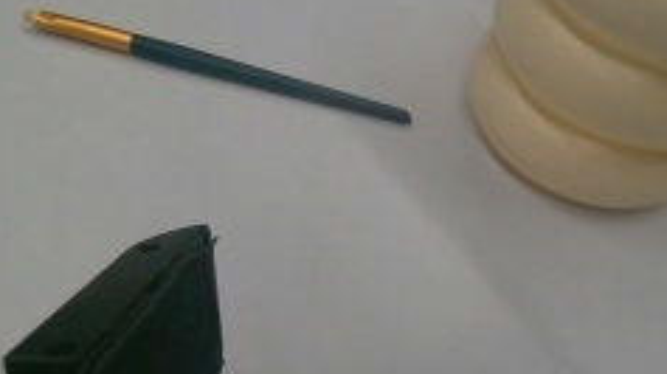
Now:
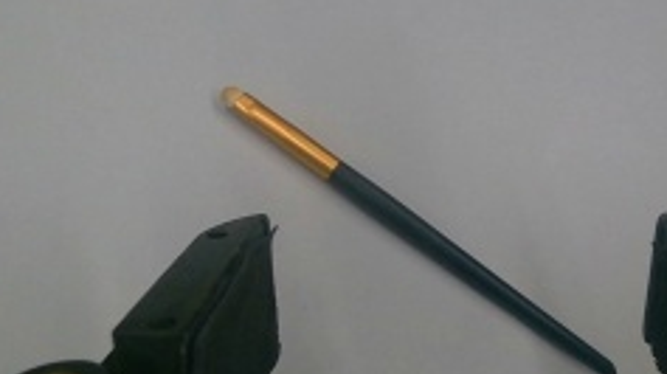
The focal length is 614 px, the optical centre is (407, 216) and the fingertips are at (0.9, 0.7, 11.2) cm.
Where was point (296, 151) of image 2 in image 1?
[95, 36]
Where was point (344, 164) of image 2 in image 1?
[138, 35]
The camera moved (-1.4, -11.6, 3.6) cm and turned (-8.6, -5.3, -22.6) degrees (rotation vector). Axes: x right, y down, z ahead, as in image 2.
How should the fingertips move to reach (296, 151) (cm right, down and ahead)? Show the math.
Match in image 1: (95, 36)
Lens distortion: small
Without the rotation = (95, 36) rotated by (8.6, 5.3, 22.6) degrees = (256, -160)
Parallax in y = -160 - 151 = -311 px
Pixels from centre = -160 - 216 = -376 px
Depth = (focal length * move down - pixels from centre * move ahead) / parallax = (614 * (-11.6) - (-376) * 3.6) / (-311) = (-7122.4 - (-1353.6)) / (-311) = -5768.8 / (-311) = 18.5 cm
Right of the camera = (x - centre x) * depth / focal length = (296 - 407) * 18.5 / 614 = -3.3 cm
Down from the camera = (y - centre y) * depth / focal length = (151 - 216) * 18.5 / 614 = -2.0 cm
Offset = (right, down, depth) - fingertips = (-3.3, -2.0, 18.5) - (0.9, 0.7, 11.2) = (-4.2, -2.7, 7.3) cm
Would the fingertips close on that exact spot? no
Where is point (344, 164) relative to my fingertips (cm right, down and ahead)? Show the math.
Match in image 1: (138, 35)
Lens distortion: small
Without the rotation = (138, 35) rotated by (8.6, 5.3, 22.6) degrees = (297, -145)
Parallax in y = -145 - 164 = -309 px
Pixels from centre = -145 - 216 = -361 px
Depth = (focal length * move down - pixels from centre * move ahead) / parallax = (614 * (-11.6) - (-361) * 3.6) / (-309) = (-7122.4 - (-1299.6)) / (-309) = -5822.8 / (-309) = 18.8 cm
Right of the camera = (x - centre x) * depth / focal length = (344 - 407) * 18.8 / 614 = -1.9 cm
Down from the camera = (y - centre y) * depth / focal length = (164 - 216) * 18.8 / 614 = -1.6 cm
Offset = (right, down, depth) - fingertips = (-1.9, -1.6, 18.8) - (0.9, 0.7, 11.2) = (-2.8, -2.3, 7.6) cm
Would the fingertips close on that exact spot? no
